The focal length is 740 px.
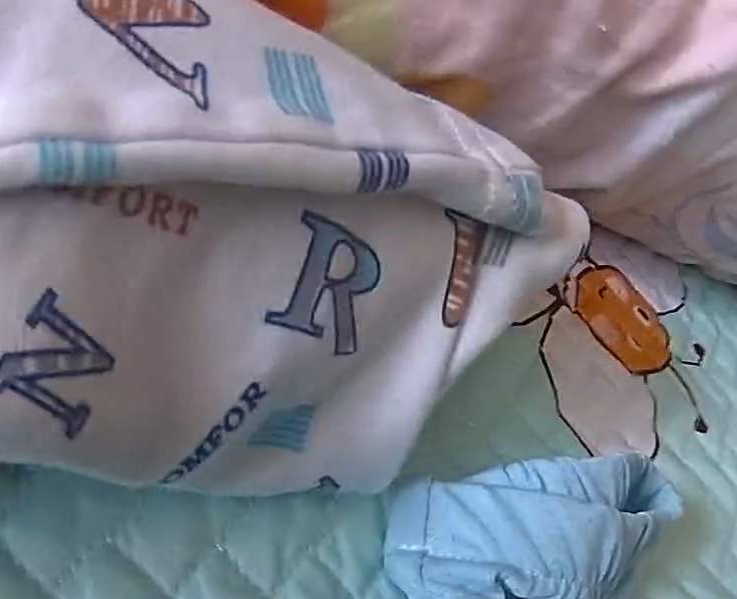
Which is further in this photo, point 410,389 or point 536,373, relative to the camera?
point 536,373

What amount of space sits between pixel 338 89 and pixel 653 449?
6.43 inches

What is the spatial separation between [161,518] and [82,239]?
61mm

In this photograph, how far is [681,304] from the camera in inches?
11.60

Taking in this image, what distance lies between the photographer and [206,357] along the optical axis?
4.26 inches

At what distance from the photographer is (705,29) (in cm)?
17.6

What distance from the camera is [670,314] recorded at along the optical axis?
281mm

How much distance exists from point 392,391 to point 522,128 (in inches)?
3.53

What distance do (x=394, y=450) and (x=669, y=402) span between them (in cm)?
14.1

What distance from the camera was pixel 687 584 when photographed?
192mm

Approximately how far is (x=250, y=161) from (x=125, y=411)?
37 mm

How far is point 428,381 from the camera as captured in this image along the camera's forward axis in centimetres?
13.8

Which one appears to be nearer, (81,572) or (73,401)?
(73,401)

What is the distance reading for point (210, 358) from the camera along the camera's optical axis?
0.109 meters

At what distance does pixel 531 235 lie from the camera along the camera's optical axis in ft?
0.464

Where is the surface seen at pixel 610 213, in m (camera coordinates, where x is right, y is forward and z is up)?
(0.081, 0.246, 0.031)

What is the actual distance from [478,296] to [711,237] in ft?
0.508

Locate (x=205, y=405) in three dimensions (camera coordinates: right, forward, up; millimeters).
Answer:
(-25, 110, -15)

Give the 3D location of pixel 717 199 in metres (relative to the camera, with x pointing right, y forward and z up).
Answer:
(0.115, 0.231, 0.038)

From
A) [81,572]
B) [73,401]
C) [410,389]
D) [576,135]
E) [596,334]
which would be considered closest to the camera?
[73,401]

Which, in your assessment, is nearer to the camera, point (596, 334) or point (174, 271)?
point (174, 271)

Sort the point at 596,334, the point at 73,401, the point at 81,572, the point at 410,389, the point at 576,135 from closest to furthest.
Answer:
the point at 73,401 → the point at 81,572 → the point at 410,389 → the point at 576,135 → the point at 596,334

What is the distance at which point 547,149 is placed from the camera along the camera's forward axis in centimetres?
20.0
